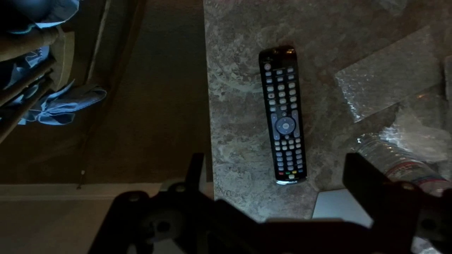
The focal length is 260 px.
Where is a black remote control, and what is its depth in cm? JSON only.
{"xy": [278, 65], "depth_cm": 32.1}
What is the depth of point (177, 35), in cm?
87.9
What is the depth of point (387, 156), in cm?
33.4
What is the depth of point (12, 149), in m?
1.048
